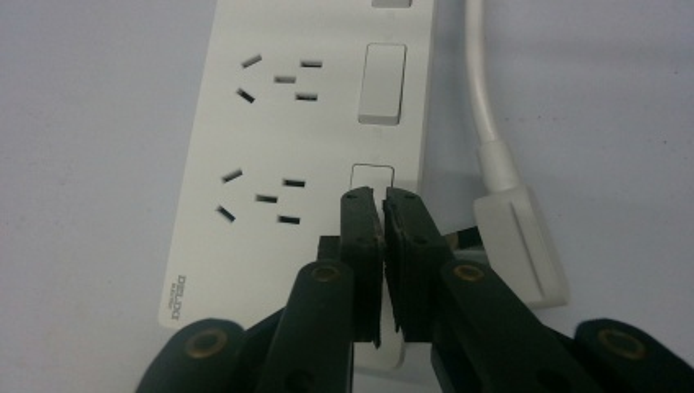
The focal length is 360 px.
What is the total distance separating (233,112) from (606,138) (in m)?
0.139

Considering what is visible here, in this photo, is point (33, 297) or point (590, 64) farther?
point (33, 297)

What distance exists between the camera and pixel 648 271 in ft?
0.404

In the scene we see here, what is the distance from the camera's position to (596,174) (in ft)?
0.429

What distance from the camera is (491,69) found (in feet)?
0.470

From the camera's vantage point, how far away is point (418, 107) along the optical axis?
120mm

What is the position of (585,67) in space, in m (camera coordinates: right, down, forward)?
(0.093, -0.050, 0.138)

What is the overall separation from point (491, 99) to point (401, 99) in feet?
0.146

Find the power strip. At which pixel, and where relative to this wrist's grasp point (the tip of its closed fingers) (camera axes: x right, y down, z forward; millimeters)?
(270,133), offset (-36, -29, 15)

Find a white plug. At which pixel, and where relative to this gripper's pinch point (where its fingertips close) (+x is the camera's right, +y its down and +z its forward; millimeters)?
(518, 241), offset (39, 6, -13)

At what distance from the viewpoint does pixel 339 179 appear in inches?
4.73

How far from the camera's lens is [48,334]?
15.5cm

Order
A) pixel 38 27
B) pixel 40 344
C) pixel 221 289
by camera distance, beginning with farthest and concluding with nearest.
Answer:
pixel 38 27
pixel 40 344
pixel 221 289

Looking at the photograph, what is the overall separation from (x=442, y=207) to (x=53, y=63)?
204 millimetres

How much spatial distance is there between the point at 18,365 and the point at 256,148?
0.480 feet

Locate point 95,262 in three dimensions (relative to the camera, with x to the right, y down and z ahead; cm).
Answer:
(-11.2, 3.0, 15.7)

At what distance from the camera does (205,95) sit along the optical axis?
0.439 ft

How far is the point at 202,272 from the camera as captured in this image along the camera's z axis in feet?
0.404

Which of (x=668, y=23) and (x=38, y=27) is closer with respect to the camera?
(x=668, y=23)
